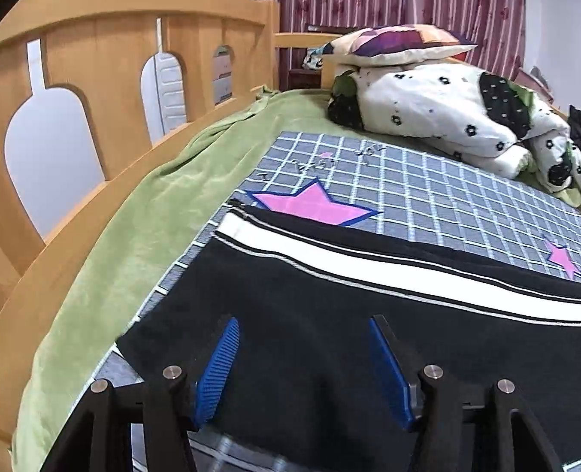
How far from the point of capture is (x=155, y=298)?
22.9 centimetres

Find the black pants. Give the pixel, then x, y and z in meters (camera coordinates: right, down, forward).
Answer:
[313,341], at (0.018, 0.080, 0.191)

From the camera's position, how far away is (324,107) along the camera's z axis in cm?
74.2

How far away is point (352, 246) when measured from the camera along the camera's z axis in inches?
10.79

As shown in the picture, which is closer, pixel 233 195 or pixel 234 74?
pixel 233 195

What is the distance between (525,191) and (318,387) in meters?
0.607

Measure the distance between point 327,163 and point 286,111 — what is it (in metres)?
0.363

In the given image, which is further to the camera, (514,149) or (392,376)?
(514,149)

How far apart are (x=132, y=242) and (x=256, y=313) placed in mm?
201

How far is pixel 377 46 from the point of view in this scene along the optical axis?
1.480 ft

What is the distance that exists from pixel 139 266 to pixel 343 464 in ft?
0.900

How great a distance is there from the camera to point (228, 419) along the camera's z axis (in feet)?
0.469

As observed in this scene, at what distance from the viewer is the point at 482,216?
351 mm

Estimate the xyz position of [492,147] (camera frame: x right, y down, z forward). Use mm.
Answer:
(437, -203, 429)

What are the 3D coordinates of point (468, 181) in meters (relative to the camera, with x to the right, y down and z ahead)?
(0.345, -0.112, 0.425)

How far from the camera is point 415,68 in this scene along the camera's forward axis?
0.462 metres

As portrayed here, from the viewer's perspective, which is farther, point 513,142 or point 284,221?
point 513,142

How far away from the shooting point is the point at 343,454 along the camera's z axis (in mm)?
124

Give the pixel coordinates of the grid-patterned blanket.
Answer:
(435, 195)
